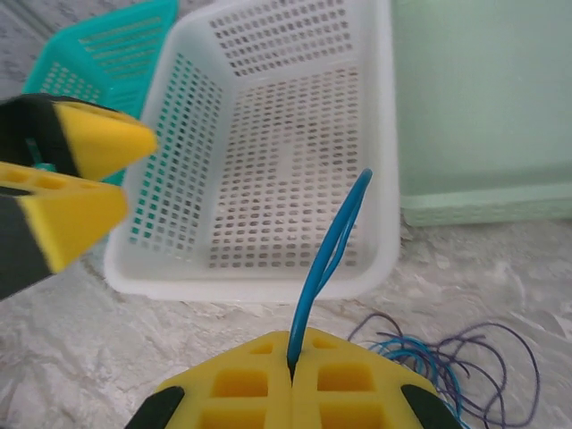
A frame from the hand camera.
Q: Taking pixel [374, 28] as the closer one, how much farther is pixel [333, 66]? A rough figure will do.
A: 12 cm.
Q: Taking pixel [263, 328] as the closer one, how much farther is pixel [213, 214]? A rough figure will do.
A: 7 cm.
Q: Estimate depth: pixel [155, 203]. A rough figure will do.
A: 37 cm.
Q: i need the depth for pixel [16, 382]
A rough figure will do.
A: 44 cm.
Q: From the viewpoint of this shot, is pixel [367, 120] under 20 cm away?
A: No.
